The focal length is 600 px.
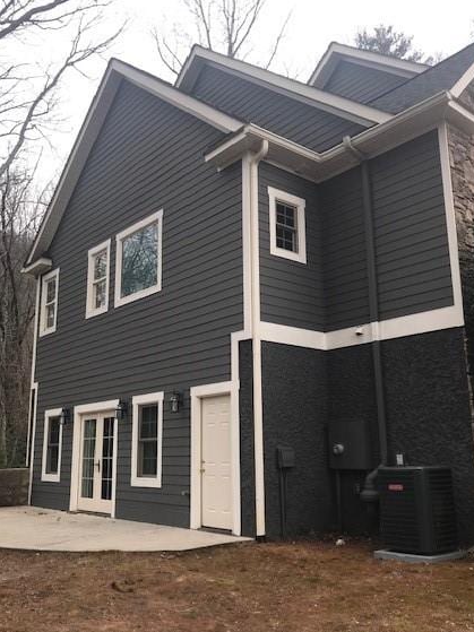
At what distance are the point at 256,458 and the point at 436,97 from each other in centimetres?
503

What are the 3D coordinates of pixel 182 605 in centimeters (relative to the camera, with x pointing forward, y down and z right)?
(474, 232, -43)

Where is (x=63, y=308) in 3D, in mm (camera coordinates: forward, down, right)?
(13009, -173, -3782)

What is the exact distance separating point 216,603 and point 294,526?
302cm

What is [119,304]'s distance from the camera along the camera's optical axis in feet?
35.9

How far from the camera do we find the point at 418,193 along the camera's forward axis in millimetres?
8037

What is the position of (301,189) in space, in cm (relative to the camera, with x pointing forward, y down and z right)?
(916, -194, 99)

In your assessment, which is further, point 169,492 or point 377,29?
point 377,29

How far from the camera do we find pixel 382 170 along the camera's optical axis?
8.56 metres

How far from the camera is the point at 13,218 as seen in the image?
2210 centimetres

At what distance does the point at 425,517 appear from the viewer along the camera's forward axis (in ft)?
20.8

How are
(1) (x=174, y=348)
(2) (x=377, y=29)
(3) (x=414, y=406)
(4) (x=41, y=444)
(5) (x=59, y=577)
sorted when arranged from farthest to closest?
(2) (x=377, y=29) > (4) (x=41, y=444) > (1) (x=174, y=348) > (3) (x=414, y=406) > (5) (x=59, y=577)

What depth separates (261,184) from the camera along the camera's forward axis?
853 centimetres

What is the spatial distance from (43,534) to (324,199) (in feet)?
21.0

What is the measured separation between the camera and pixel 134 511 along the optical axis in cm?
951

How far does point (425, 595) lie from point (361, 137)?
593 cm

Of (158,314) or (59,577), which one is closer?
(59,577)

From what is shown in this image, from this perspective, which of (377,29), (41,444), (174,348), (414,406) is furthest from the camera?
(377,29)

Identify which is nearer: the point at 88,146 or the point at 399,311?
the point at 399,311

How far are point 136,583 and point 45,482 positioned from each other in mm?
7572

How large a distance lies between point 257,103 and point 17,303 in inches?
582

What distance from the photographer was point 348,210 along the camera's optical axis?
29.2 ft

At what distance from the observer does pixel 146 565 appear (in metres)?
6.03
